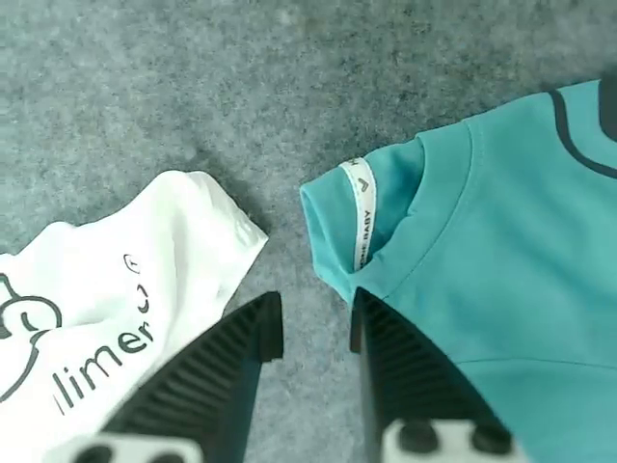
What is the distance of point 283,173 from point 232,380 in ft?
0.412

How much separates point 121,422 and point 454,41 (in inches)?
7.34

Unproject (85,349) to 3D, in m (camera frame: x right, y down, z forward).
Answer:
(-0.098, 0.052, 0.194)

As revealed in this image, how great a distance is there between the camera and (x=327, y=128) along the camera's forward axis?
198 millimetres

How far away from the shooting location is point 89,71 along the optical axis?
0.643 feet

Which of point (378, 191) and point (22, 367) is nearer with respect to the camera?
point (378, 191)

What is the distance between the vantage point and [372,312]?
12.4 cm

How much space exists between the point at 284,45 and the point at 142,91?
0.221 feet

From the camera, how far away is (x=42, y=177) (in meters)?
0.208

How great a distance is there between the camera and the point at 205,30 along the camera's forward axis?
190 millimetres

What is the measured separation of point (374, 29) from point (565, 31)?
8.1cm

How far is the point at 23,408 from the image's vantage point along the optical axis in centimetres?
20.4

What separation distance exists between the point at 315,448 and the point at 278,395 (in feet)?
0.121

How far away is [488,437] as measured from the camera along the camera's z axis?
0.076 meters

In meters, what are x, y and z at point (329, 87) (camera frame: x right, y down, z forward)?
(0.010, -0.065, 0.194)

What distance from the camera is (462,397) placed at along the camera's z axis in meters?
0.088

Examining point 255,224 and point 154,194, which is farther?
point 255,224

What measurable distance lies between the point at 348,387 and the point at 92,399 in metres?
0.122

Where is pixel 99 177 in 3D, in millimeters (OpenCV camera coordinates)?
(-98, -26, 208)

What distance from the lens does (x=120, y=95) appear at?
7.79 inches
